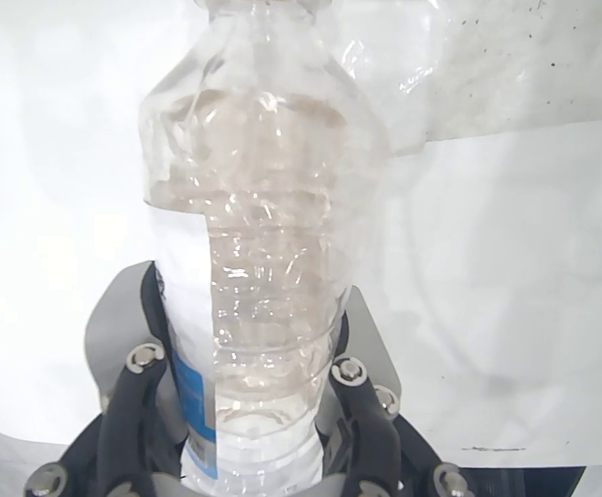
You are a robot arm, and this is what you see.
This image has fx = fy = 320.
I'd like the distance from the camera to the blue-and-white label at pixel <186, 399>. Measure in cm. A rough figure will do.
Roughly 8 centimeters.
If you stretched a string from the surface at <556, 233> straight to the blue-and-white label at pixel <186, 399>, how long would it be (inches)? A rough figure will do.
Around 6 inches, point to point.
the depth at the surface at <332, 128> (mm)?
Close to 75 millimeters.
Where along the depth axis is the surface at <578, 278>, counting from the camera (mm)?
146 millimeters from the camera.
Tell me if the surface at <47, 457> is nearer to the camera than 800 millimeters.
no
